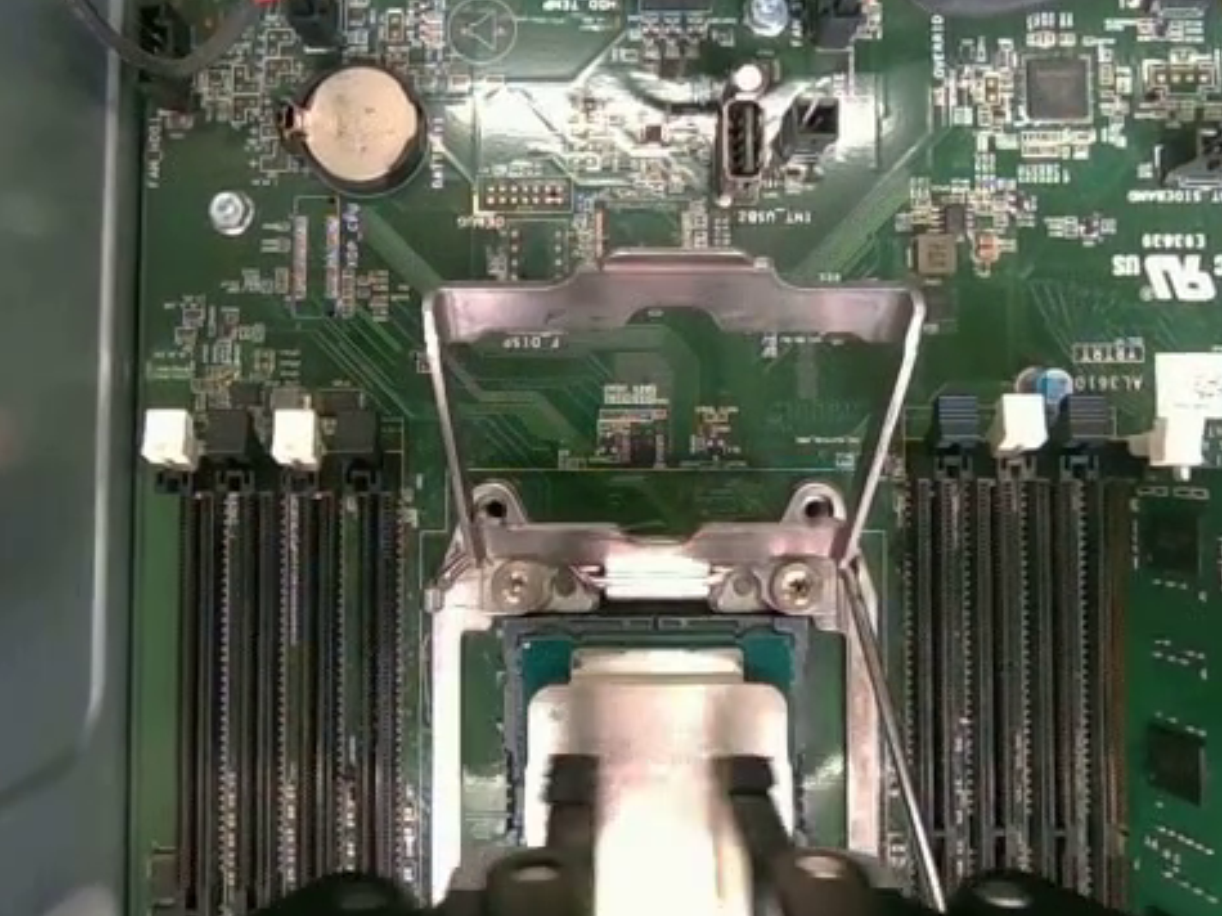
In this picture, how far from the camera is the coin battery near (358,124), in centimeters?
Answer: ~17.4 centimeters.
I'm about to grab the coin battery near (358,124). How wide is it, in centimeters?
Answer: ~2.2 centimeters.
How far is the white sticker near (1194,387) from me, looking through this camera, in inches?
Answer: ~7.0 inches.
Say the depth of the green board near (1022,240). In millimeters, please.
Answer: ~179 millimeters.
